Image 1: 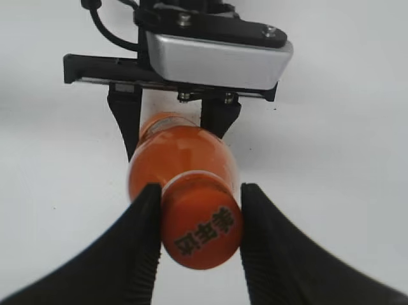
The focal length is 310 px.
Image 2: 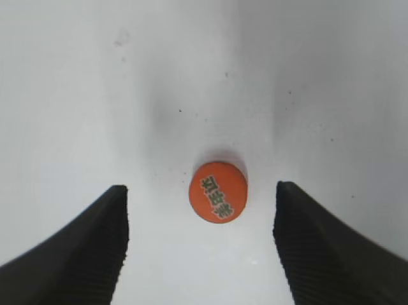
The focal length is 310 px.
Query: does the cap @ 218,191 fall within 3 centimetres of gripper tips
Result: Yes
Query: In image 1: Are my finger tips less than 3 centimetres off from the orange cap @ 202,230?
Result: Yes
